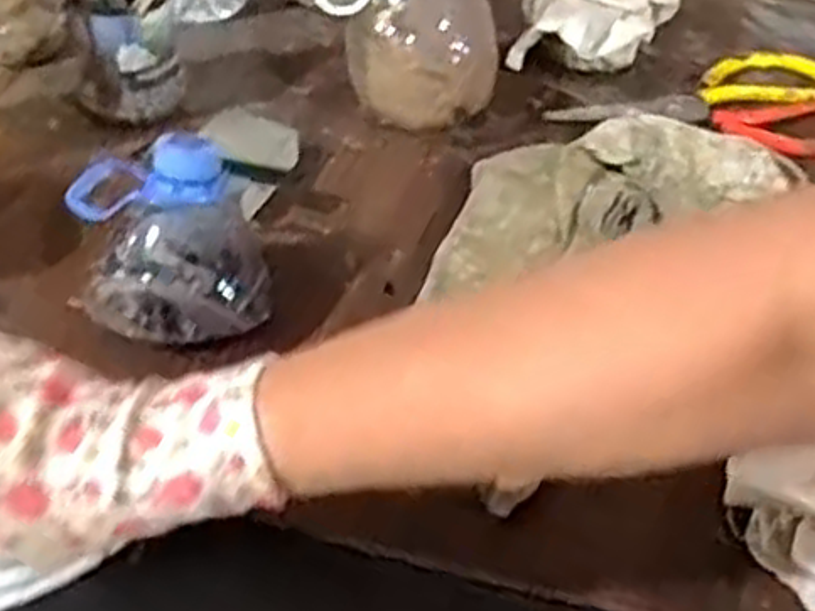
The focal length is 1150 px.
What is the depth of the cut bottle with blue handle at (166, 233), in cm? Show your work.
Edges: (172, 131), (172, 349)
True size ≈ 10.7 cm
Apparent size = 349 − 131 = 218 px
Depth = focal length × true size ÷ apparent size = 1150 × 10.7 ÷ 218 = 56.4 cm
